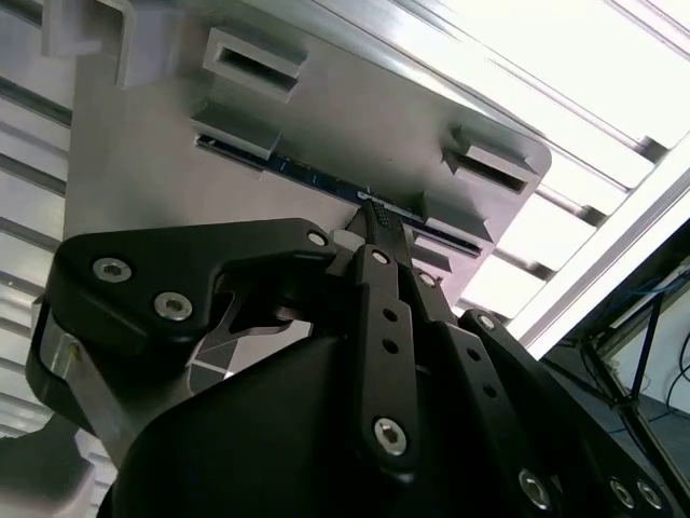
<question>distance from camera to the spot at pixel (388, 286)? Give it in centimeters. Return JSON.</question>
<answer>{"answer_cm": 11.3}</answer>
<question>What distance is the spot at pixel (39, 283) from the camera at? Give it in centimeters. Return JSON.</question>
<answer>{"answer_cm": 25.9}</answer>
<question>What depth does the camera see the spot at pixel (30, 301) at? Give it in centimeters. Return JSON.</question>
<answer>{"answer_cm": 26.7}</answer>
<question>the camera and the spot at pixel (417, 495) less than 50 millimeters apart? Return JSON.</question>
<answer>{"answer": false}</answer>
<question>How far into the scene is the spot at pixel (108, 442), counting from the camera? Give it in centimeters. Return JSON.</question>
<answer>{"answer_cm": 7.2}</answer>
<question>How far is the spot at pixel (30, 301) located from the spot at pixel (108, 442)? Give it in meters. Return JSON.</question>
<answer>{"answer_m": 0.251}</answer>
